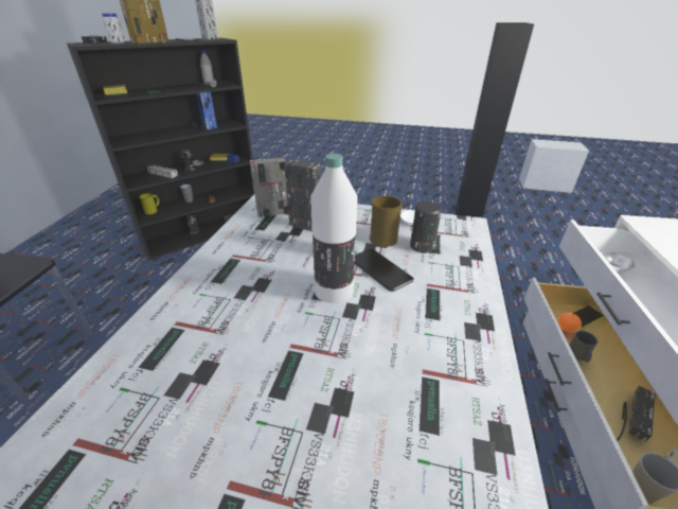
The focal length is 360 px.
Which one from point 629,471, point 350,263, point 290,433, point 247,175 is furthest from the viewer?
point 247,175

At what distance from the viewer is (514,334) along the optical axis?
184.1 cm

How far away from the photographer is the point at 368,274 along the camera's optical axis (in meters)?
0.856

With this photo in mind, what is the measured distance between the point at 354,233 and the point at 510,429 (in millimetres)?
418

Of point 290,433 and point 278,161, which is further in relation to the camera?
point 278,161

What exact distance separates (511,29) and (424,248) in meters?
1.887

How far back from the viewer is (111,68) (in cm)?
197.1

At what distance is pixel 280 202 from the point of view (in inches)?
42.51

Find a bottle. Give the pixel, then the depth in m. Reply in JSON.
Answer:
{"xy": [334, 233], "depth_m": 0.674}

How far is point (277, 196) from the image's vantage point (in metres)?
1.067

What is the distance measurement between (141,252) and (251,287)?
197.2 cm

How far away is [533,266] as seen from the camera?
7.633 feet

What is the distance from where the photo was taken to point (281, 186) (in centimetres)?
105.3

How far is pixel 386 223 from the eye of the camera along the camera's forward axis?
91.7cm

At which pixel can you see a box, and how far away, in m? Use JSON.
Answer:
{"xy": [269, 186], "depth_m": 1.042}

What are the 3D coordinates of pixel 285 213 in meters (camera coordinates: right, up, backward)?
(-0.166, 0.127, -1.107)

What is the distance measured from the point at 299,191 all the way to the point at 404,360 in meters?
0.531

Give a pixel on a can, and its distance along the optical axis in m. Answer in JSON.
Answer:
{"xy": [425, 227], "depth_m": 0.888}

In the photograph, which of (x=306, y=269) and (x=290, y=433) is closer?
(x=290, y=433)

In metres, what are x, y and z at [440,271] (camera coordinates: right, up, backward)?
(0.247, -0.043, -0.870)
